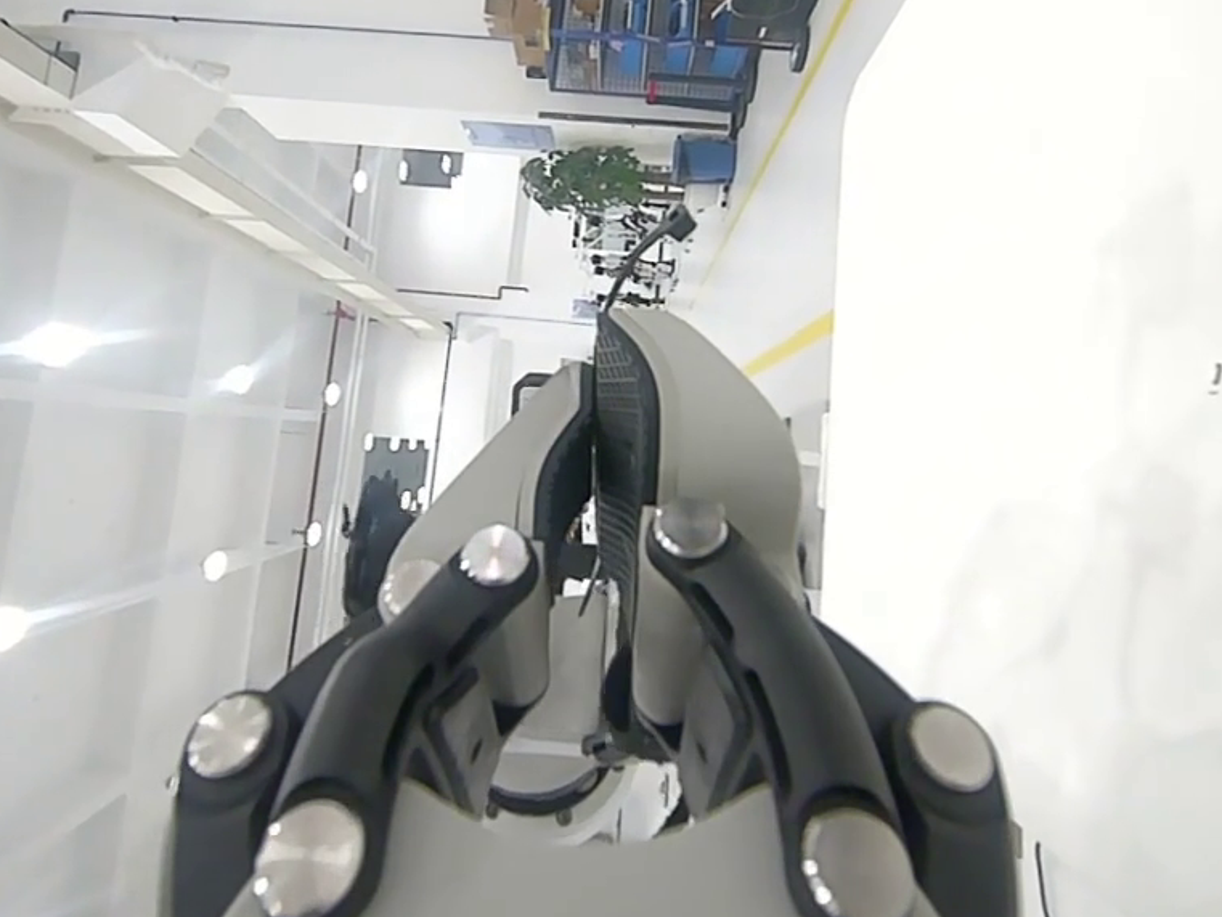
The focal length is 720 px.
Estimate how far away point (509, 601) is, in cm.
8.3
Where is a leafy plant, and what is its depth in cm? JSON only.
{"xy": [588, 179], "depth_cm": 584.0}
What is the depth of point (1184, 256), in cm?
28.5
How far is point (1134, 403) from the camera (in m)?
0.304
